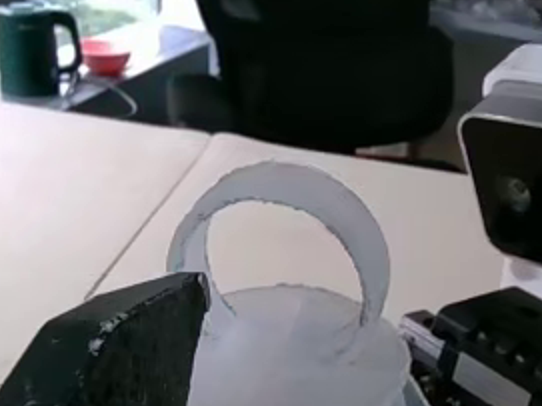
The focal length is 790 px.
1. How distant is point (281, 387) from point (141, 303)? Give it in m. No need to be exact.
0.04
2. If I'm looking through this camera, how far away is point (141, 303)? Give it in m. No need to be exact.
0.09
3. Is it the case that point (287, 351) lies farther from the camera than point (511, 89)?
no
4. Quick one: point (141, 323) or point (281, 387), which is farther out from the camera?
point (281, 387)
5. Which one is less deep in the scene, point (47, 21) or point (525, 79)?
point (525, 79)
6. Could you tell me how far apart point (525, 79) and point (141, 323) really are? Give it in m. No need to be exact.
0.12
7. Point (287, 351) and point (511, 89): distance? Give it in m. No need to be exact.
0.08
